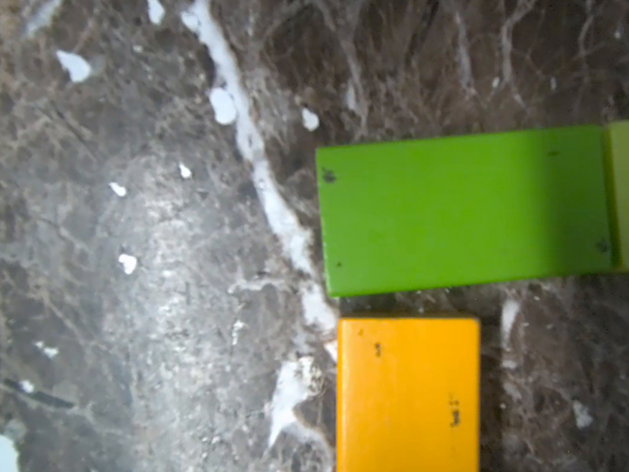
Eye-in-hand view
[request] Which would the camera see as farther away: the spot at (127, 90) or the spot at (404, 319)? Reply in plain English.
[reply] The spot at (127, 90) sits farther back.
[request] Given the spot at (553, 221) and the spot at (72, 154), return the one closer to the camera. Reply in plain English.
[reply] The nearer one is the spot at (553, 221).
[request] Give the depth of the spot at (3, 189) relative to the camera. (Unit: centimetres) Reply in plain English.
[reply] Somewhere near 11.4 cm.
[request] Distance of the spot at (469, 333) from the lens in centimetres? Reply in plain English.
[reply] Its depth is about 7.7 cm.
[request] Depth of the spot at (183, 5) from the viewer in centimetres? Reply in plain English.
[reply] Around 11.0 cm.
